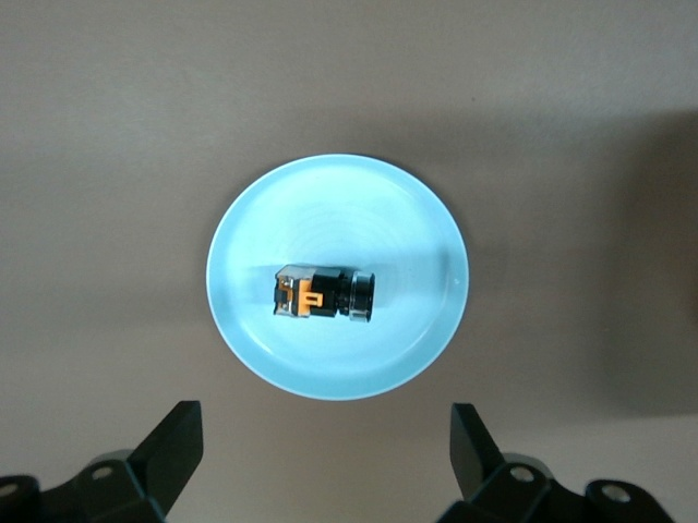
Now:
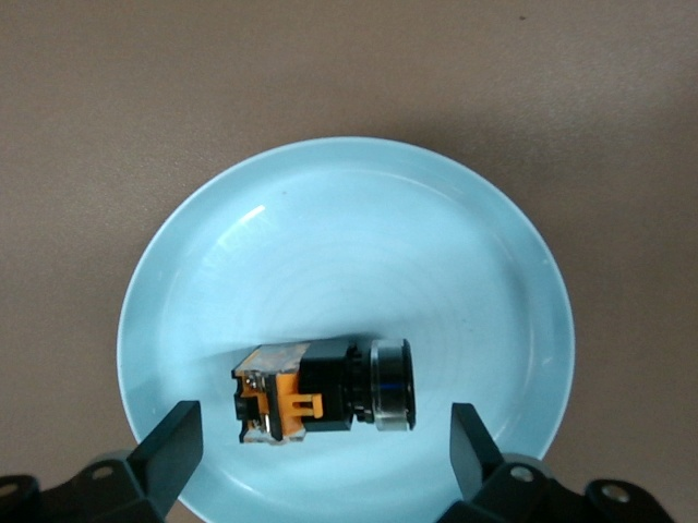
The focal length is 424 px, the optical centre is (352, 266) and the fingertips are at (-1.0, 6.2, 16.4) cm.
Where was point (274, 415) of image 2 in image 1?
[295, 302]
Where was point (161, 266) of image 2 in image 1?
[239, 211]
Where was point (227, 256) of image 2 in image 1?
[277, 209]
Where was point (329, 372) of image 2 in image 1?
[328, 283]
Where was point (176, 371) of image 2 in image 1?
[236, 272]
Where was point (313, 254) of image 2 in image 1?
[328, 216]
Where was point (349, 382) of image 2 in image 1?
[338, 291]
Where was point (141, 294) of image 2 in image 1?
[226, 225]
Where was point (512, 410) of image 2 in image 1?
[427, 327]
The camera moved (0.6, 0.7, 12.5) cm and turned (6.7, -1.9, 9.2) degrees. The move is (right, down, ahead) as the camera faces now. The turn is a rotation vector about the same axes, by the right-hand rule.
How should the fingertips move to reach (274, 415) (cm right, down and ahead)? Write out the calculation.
In image 1: (295, 302)
Lens distortion: small
Corrected for the turn = (295, 302) rotated by (-6.7, 1.9, -9.2) degrees = (319, 360)
Disparity in y = 360 - 415 = -55 px
Pixels from centre = 360 - 266 = 94 px
Depth = (focal length · move down - pixels from centre · move ahead) / disparity = (424 · 0.7 - 94 · 12.5) / (-55) = (296.8 - 1175) / (-55) = -878.2 / (-55) = 16.0 cm
Right of the camera = (x - centre x) · depth / focal length = (274 - 352) · 16.0 / 424 = -2.9 cm
Down from the camera = (y - centre y) · depth / focal length = (415 - 266) · 16.0 / 424 = 5.6 cm
Offset = (right, down, depth) - fingertips = (-2.9, 5.6, 16.0) - (-1.0, 6.2, 16.4) = (-1.9, -0.6, -0.4) cm
Would the fingertips close on that exact spot? yes
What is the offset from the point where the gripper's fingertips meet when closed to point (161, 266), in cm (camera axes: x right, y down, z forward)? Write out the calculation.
In image 1: (239, 211)
Lens distortion: small
Corrected for the turn = (239, 211) rotated by (-6.7, 1.9, -9.2) degrees = (251, 278)
Disparity in x = 251 - 161 = 90 px
Pixels from centre = 251 - 352 = -101 px
Depth = (focal length · move right - pixels from centre · move ahead) / disparity = (424 · 0.6 - (-101) · 12.5) / 90 = (254.4 - (-1262.5)) / 90 = 1516.9 / 90 = 16.9 cm
Right of the camera = (x - centre x) · depth / focal length = (161 - 352) · 16.9 / 424 = -7.6 cm
Down from the camera = (y - centre y) · depth / focal length = (266 - 266) · 16.9 / 424 = 0.0 cm
Offset = (right, down, depth) - fingertips = (-7.6, 0.0, 16.9) - (-1.0, 6.2, 16.4) = (-6.6, -6.2, 0.5) cm
Would the fingertips close on that exact spot? no
